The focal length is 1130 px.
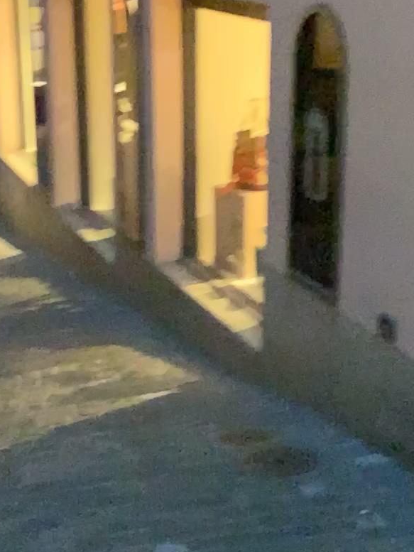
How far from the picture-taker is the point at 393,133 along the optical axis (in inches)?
148

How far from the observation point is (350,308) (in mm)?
4240

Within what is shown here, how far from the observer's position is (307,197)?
449 cm

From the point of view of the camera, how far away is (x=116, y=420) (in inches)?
173

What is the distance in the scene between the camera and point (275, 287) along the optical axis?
4.84 m

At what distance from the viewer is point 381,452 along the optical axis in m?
3.92
